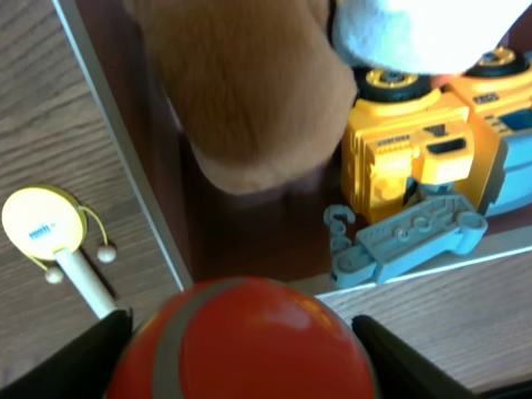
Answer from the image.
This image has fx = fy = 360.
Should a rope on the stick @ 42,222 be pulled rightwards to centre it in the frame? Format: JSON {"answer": "yes"}
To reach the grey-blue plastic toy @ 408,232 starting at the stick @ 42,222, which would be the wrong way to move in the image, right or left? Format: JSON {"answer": "left"}
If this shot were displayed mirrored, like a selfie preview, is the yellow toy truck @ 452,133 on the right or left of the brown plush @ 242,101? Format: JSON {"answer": "left"}
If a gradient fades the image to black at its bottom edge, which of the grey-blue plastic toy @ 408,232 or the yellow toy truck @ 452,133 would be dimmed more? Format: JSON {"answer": "the grey-blue plastic toy"}
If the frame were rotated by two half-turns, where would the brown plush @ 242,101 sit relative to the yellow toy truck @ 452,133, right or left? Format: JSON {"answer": "left"}
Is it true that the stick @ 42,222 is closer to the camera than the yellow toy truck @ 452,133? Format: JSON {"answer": "no"}
